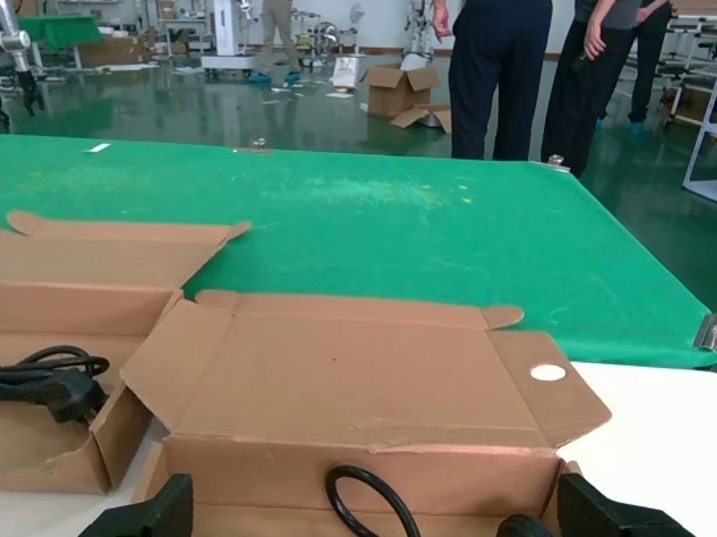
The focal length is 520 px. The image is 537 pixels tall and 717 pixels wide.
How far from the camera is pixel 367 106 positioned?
4287 millimetres

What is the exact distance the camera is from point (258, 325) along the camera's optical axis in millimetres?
444

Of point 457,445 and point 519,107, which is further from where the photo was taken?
point 519,107

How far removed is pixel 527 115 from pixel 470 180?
1299mm

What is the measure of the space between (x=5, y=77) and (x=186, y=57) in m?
2.629

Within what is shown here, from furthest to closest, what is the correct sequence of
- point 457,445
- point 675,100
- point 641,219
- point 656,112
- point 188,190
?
point 656,112 > point 675,100 > point 641,219 > point 188,190 > point 457,445

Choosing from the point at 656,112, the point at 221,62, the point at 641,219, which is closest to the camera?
the point at 641,219

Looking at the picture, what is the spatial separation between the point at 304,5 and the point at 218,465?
6.943 m

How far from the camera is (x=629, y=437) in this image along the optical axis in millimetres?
385

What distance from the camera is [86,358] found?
401 millimetres

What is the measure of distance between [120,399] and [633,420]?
0.377 metres

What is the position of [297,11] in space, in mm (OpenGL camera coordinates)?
(-740, 3130, -6311)

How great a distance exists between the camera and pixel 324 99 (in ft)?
15.840

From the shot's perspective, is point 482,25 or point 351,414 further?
point 482,25

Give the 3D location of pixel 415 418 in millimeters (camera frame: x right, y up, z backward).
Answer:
(37, -98, -334)

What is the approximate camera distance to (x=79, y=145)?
96.5cm

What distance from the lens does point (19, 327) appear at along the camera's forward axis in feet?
1.521

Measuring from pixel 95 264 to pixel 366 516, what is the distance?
371 millimetres

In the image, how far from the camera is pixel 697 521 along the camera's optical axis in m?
0.323

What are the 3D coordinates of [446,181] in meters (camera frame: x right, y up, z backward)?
(0.142, 0.140, -0.838)

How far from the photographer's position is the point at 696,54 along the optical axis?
4.177m

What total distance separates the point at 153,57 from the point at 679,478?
23.092 ft
